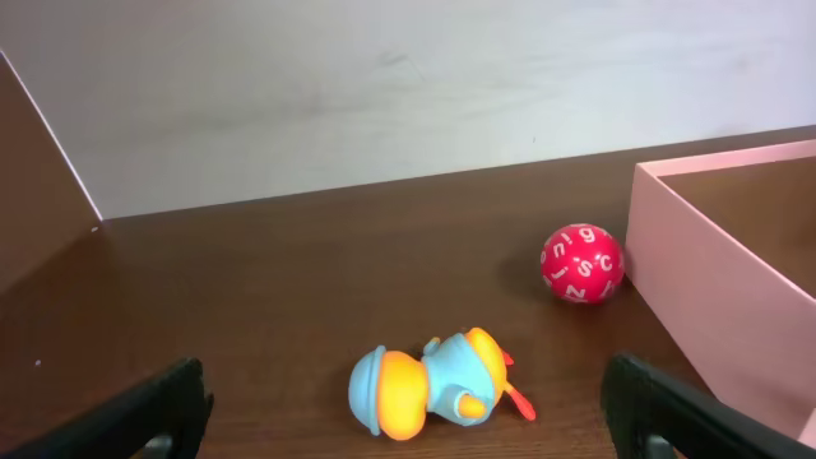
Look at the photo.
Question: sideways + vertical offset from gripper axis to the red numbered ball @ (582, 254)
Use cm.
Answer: Right by 13.3 cm and down by 8.4 cm.

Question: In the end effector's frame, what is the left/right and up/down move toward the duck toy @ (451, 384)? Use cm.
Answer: Right by 2.6 cm and down by 12.0 cm.

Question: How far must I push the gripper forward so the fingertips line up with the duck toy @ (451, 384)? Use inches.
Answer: 4.4 in.

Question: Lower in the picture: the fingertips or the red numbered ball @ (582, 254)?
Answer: The fingertips.

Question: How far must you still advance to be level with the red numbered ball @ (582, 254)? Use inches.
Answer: 8.2 in.

